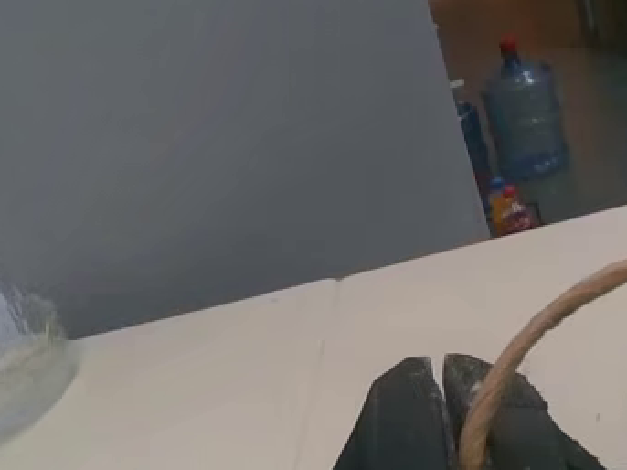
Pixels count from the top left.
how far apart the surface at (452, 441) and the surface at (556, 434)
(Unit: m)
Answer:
0.01 m
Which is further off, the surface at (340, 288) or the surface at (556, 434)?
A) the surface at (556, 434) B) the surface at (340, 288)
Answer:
B)
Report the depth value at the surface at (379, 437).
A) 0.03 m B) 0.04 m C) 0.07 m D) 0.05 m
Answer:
C)
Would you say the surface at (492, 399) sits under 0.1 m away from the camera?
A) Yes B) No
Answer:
A)
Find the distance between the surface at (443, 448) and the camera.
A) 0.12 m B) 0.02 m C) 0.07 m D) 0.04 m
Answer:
C)
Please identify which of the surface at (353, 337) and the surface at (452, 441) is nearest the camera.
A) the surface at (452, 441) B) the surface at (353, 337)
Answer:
A)
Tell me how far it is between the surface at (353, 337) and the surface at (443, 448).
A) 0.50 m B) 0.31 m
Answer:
A)
